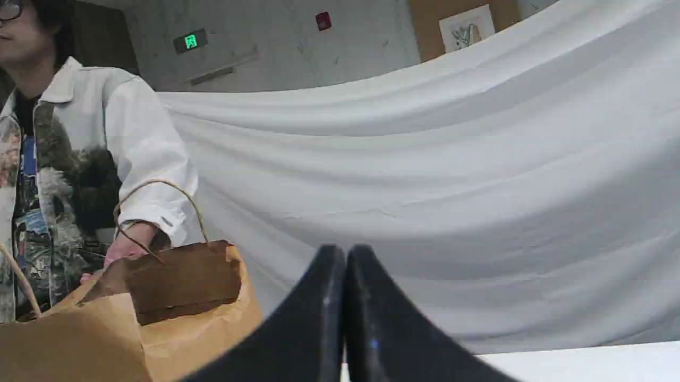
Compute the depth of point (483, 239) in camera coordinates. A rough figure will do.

112 centimeters

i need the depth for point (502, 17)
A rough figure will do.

409 centimeters

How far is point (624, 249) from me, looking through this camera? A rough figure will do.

107 centimeters

